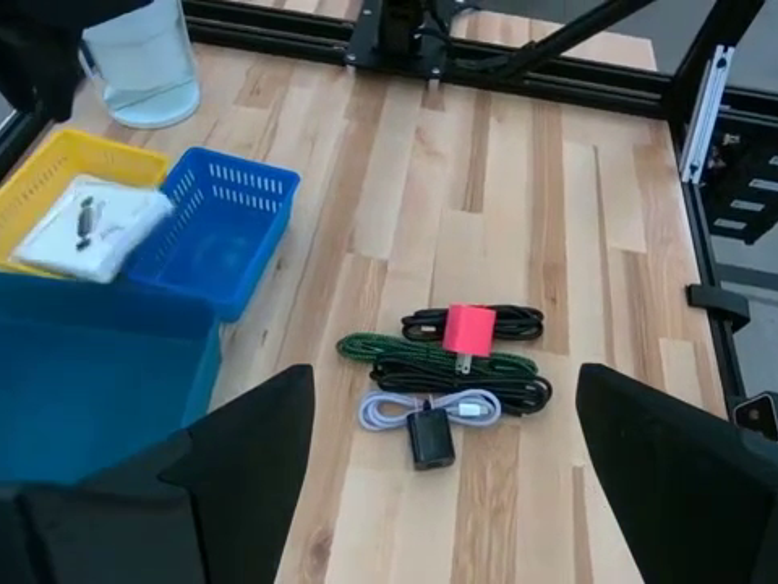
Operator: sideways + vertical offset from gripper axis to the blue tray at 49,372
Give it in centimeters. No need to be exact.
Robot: 30 centimeters left, 15 centimeters down
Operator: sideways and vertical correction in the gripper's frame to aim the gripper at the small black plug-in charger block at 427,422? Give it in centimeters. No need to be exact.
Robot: 1 centimeter right / 17 centimeters down
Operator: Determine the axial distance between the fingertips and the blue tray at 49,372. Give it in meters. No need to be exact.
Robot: 0.28 meters
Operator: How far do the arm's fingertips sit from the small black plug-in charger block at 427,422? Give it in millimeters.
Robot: 301 millimeters
